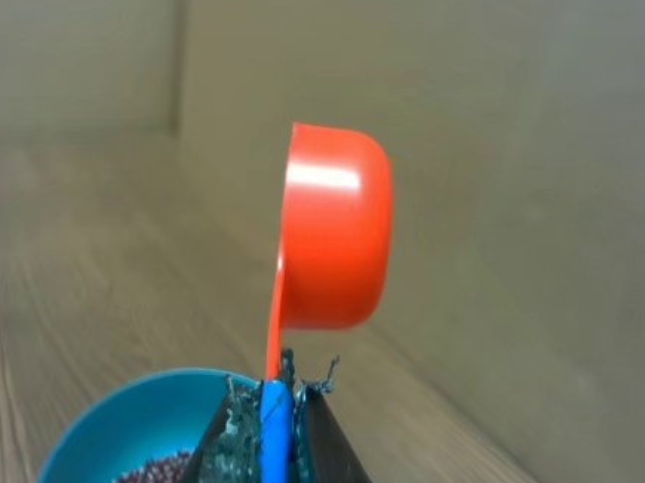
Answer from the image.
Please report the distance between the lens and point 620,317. It's roughly 37.1cm from the lens.
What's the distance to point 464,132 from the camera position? Point 464,132 sits about 44.5cm away.
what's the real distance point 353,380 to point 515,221 Best guess: 22.8cm.
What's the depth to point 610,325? It's roughly 37.7cm from the lens.
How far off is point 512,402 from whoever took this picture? It's 45.5cm away.
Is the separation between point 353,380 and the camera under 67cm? Yes.
